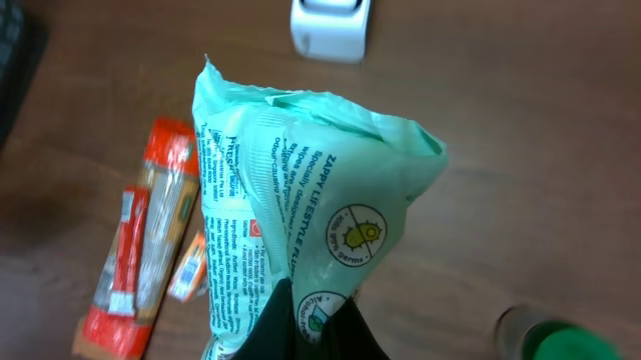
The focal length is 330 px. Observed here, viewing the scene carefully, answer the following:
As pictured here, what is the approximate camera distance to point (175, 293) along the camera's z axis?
13.83 inches

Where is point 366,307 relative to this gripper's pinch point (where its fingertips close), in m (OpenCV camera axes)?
(0.054, 0.110, 0.268)

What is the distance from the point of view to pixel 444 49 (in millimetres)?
393

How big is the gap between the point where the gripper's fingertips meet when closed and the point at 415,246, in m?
0.294

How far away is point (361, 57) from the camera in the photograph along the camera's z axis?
1.315 feet

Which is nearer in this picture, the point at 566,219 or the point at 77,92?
the point at 566,219

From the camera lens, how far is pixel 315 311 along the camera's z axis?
8.2 cm

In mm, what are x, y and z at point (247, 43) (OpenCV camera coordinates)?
(-96, -185, 443)

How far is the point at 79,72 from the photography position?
48.8 cm

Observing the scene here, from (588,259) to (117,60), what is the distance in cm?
64.9

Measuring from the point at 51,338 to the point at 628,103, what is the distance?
2.468 feet

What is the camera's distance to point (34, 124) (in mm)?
487

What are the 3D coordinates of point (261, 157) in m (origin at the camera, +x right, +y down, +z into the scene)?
(-0.016, -0.006, 0.094)

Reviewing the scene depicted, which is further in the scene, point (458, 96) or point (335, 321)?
point (458, 96)

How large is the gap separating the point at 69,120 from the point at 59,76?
0.078m

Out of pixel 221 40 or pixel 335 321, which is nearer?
pixel 335 321

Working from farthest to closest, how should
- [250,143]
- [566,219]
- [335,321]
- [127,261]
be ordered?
[127,261]
[566,219]
[250,143]
[335,321]

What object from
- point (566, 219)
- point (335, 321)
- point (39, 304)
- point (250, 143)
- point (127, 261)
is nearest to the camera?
point (335, 321)

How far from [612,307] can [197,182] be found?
47.0 cm

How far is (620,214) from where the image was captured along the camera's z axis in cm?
33.3

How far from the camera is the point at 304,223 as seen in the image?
0.086m

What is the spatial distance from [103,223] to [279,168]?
0.453m

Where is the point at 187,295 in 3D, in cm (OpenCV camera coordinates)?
(-14.2, 12.8, 35.3)

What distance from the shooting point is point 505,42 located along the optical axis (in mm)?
382

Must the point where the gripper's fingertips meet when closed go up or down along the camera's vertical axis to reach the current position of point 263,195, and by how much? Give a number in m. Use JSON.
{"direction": "up", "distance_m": 0.030}

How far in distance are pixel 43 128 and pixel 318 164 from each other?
22.70 inches

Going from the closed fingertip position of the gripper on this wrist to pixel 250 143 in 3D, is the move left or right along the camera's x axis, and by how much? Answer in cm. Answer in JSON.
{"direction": "left", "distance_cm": 2.0}
